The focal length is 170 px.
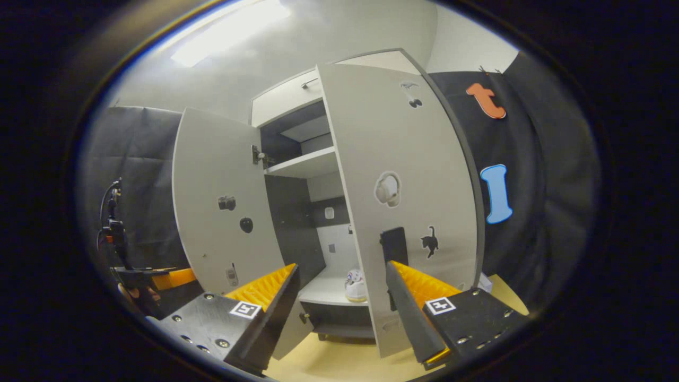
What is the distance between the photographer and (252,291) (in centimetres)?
8.7

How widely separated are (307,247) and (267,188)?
28.3cm

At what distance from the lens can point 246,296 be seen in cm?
7.8

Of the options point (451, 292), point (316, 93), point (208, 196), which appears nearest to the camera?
point (451, 292)

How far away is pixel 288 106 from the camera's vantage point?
40.0 cm

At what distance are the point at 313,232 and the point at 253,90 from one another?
668 millimetres

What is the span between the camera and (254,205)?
14.48 inches

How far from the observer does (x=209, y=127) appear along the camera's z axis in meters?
0.260

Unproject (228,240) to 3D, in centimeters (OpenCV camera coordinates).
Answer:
(-22.0, 10.2, 27.0)

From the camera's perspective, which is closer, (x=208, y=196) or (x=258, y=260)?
(x=208, y=196)

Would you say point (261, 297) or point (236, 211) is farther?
point (236, 211)

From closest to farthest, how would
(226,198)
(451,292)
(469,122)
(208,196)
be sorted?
(451,292), (208,196), (226,198), (469,122)

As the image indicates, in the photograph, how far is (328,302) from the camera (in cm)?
38.1

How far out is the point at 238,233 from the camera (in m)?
0.300

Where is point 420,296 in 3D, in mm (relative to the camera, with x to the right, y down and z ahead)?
(51, 74, 82)

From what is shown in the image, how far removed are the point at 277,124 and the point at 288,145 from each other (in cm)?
13.7

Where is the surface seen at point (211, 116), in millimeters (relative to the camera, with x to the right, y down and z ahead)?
(-297, -203, 265)

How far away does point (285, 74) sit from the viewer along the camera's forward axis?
18.20 inches

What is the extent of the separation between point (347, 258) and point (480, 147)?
2.758ft

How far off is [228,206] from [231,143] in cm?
17.2

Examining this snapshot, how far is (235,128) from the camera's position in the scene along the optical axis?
34.0 centimetres

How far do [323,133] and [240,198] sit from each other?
45.0 cm

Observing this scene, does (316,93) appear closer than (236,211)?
No
